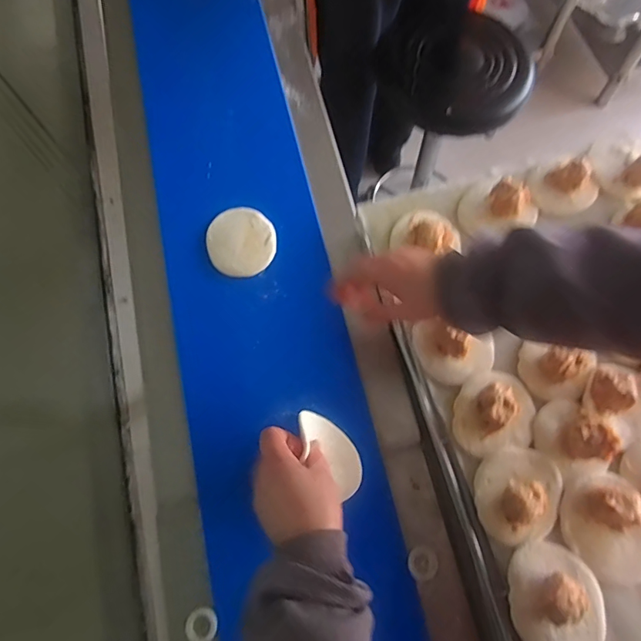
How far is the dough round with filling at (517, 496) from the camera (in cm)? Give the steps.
Endpoints: (513, 445), (513, 547)
True span ≈ 9.9 cm
Span in the image = 547 - 445 = 102 px
Focal length ≈ 470 px
Distance = focal length · true span / span in the image = 470 · 9.9 / 102 = 45.6 cm
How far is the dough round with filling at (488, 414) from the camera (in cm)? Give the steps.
Endpoints: (484, 372), (484, 457)
True span ≈ 8.8 cm
Span in the image = 457 - 372 = 85 px
Distance = focal length · true span / span in the image = 470 · 8.8 / 85 = 48.7 cm
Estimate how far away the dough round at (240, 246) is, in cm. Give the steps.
Endpoints: (205, 242), (276, 242)
True span ≈ 9.0 cm
Span in the image = 276 - 205 = 71 px
Distance = focal length · true span / span in the image = 470 · 9.0 / 71 = 59.6 cm
